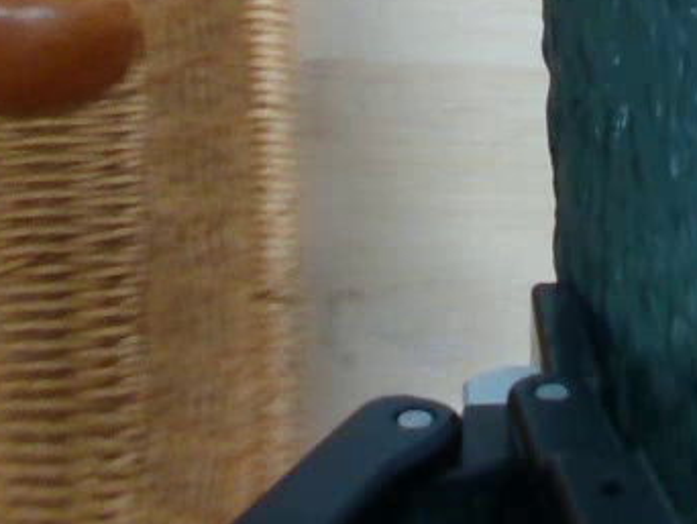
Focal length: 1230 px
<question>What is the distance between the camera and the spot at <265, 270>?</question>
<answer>27.7 centimetres</answer>
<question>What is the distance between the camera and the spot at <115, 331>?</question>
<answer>34.5 centimetres</answer>
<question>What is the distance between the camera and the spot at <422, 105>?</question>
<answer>36.1 centimetres</answer>
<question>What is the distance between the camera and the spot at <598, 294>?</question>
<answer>17.7 centimetres</answer>
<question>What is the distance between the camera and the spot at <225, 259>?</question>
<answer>33.9 centimetres</answer>
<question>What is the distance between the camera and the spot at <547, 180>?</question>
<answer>35.7 centimetres</answer>
